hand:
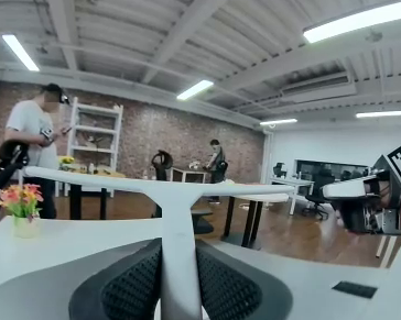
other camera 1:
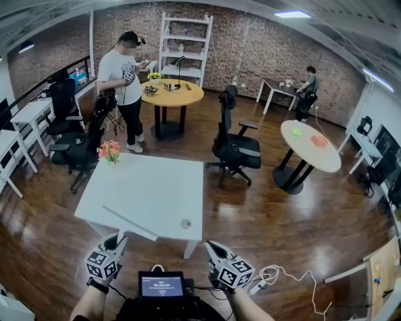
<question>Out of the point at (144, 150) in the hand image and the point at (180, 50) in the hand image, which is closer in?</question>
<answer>The point at (180, 50) in the hand image.</answer>
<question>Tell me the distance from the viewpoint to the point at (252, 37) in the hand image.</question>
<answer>About 2.21 meters.</answer>
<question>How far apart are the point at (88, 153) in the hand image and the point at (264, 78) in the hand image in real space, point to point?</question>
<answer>About 4.14 meters.</answer>
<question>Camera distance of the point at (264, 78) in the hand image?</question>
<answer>About 2.96 meters.</answer>
